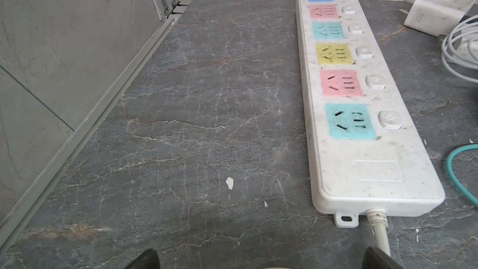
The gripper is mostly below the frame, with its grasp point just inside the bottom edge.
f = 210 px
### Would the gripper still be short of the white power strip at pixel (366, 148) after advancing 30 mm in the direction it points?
yes

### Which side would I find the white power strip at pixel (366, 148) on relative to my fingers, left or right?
right

